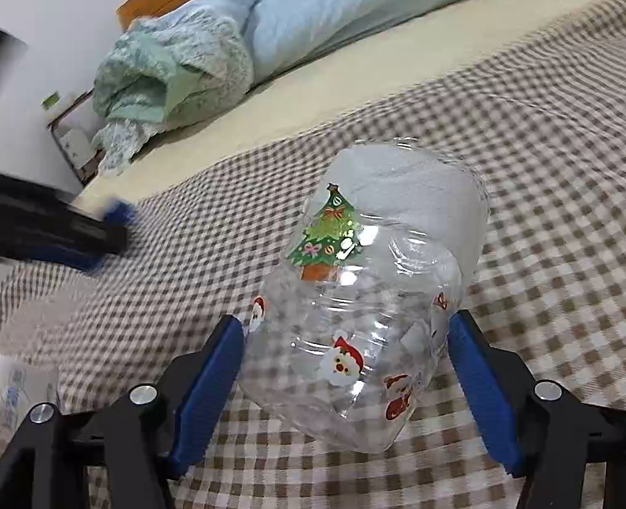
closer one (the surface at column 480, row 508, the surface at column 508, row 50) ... surface at column 480, row 508
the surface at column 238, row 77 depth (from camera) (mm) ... 812
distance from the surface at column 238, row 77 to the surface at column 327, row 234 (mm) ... 813
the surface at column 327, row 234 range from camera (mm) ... 135
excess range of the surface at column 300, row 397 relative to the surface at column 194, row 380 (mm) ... 22
